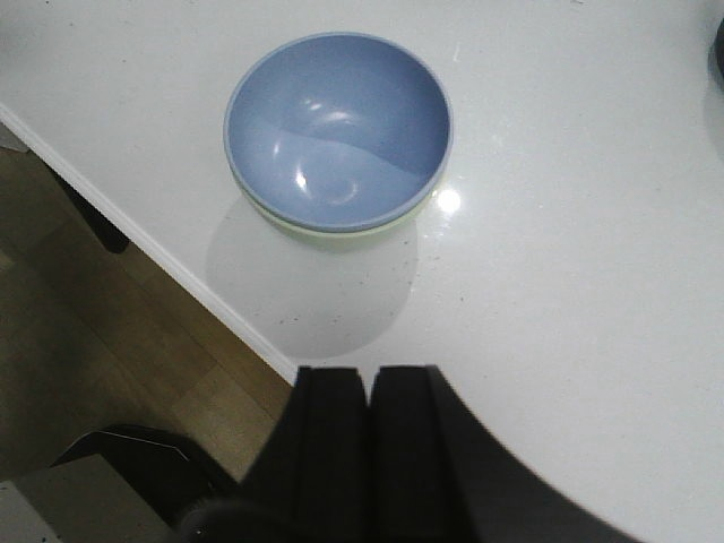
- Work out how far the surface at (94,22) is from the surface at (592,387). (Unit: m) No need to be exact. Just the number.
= 0.46
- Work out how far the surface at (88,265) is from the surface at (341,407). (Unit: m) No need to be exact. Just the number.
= 1.25
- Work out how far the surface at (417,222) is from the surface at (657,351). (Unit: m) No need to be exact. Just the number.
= 0.17
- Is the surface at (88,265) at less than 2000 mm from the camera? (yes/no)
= yes
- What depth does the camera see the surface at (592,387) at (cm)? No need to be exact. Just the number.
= 34
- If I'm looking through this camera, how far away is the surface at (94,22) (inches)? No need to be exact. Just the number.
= 18
